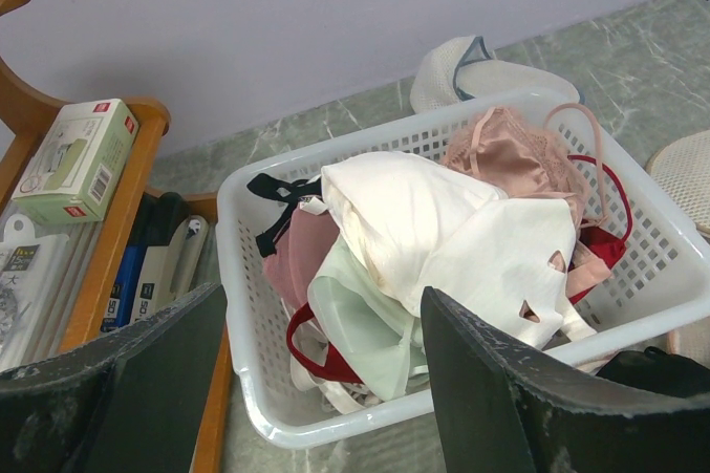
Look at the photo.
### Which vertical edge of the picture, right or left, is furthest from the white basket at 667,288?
left

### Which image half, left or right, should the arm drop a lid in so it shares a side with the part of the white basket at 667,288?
right

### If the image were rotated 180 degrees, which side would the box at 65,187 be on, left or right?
right

